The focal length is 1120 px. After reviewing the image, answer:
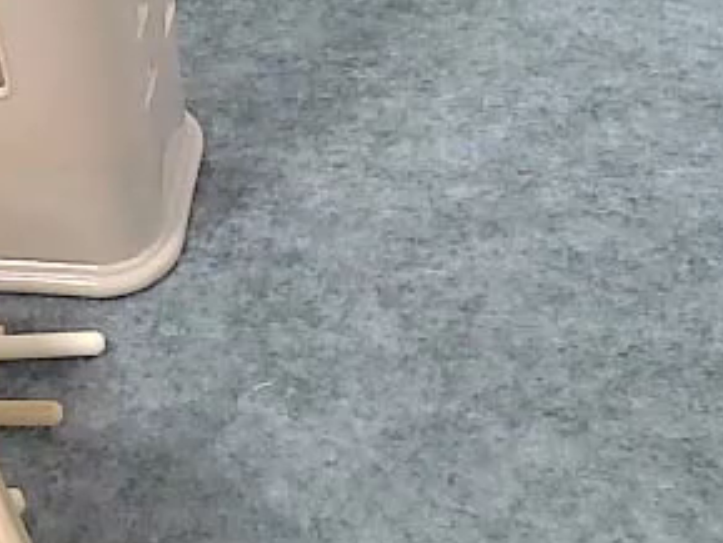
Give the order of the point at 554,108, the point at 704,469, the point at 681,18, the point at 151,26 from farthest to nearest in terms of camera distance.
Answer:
the point at 681,18 → the point at 554,108 → the point at 151,26 → the point at 704,469

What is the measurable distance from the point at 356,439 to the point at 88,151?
0.277ft

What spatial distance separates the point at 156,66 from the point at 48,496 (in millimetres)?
102

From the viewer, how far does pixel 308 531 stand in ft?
0.72

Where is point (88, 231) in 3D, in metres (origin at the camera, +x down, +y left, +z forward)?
(-0.009, 0.063, 0.259)

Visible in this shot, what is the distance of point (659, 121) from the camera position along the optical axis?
31.7cm

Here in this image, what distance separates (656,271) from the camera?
0.28 meters

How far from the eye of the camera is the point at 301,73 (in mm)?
334

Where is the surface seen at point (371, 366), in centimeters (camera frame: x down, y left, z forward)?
(2.1, -0.2, 25.3)

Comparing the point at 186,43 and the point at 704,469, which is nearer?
the point at 704,469

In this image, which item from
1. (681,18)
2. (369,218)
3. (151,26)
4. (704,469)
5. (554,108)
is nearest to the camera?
(704,469)

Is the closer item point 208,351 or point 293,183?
point 208,351

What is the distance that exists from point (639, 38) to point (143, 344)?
178mm

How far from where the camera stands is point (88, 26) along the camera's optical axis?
0.735ft

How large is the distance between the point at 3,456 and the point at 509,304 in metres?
0.12

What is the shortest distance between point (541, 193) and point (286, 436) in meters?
0.10

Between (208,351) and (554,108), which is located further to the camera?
(554,108)

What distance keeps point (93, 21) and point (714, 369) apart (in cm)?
15.0

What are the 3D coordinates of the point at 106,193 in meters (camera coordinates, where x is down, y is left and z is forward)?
(-0.017, 0.057, 0.253)

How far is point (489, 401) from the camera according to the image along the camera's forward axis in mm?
246

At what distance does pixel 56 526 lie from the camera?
8.69 inches

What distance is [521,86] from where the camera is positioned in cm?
32.9

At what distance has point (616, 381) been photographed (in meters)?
0.25
